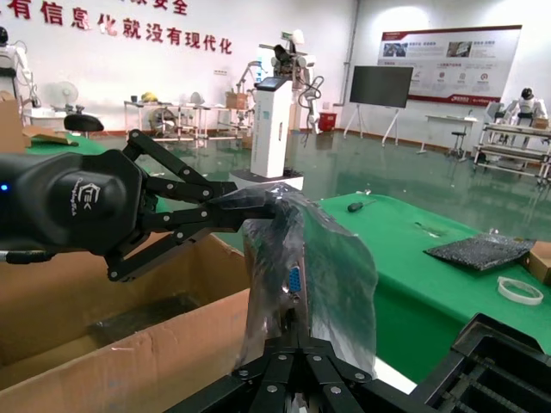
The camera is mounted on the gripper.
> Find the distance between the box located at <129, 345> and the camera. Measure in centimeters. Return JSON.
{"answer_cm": 31.4}
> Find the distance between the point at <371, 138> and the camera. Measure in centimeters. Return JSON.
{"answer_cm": 731.4}
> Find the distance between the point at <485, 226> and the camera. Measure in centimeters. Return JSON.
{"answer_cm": 337.7}
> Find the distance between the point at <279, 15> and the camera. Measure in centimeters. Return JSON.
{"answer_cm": 615.6}
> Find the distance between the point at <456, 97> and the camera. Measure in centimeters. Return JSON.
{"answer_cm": 623.0}
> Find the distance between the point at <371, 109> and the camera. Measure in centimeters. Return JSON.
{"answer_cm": 710.6}
